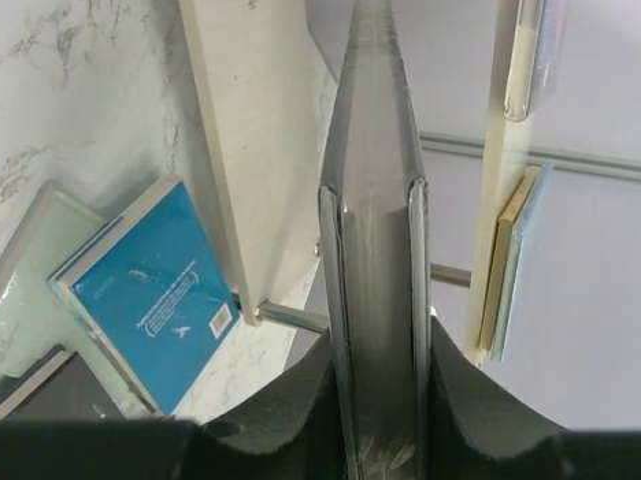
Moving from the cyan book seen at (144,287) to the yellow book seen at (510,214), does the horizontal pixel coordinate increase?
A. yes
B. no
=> A
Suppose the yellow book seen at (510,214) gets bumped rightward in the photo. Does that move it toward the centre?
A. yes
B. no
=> B
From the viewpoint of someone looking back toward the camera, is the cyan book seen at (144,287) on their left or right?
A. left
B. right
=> B
